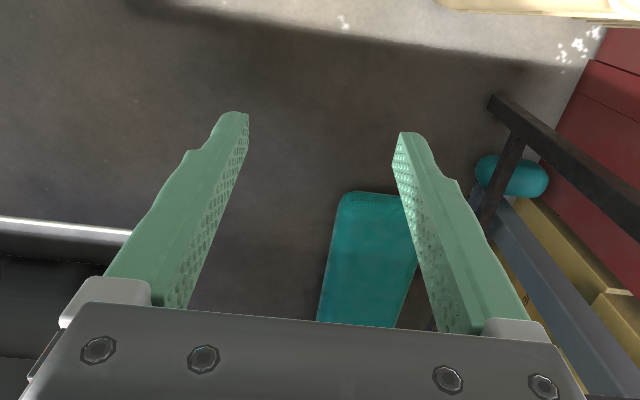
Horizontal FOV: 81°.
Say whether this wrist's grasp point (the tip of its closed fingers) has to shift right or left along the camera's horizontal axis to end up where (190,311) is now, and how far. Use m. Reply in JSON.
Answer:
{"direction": "left", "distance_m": 0.023}

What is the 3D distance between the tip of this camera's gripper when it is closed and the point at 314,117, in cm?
82.4

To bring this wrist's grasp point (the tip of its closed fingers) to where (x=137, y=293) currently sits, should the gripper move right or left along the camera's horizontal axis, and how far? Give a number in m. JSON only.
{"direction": "left", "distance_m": 0.037}

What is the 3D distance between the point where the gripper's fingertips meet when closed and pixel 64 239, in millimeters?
176

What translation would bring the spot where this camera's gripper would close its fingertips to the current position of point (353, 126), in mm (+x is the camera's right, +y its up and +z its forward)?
(86, 164, 816)

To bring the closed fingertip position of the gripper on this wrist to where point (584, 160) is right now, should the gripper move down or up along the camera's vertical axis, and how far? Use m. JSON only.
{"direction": "up", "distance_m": 0.039}

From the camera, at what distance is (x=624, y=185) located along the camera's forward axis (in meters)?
0.56

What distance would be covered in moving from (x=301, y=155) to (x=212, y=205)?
3.038 ft

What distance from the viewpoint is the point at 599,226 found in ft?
2.64

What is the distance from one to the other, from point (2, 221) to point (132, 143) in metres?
0.86

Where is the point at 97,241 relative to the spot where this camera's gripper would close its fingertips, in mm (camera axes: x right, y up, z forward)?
(-137, -52, 65)

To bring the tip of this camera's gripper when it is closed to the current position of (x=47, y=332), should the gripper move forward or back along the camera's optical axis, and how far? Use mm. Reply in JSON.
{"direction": "forward", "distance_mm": 29}

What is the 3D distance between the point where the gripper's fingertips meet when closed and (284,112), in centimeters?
82.5

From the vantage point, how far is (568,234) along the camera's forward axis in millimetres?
905

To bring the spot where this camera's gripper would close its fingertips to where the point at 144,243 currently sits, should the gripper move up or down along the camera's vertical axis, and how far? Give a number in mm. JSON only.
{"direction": "down", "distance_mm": 36}

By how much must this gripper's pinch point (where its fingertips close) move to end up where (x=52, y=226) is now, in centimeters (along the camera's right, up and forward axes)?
(-15.9, -4.2, 5.7)

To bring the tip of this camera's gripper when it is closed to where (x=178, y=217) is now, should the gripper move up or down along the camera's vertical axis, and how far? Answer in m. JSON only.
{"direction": "down", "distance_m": 0.031}

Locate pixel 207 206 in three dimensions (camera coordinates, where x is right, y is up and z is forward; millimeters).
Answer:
(-31, -2, 106)

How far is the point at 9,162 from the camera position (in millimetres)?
1039

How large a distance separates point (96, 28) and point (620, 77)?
3.771ft
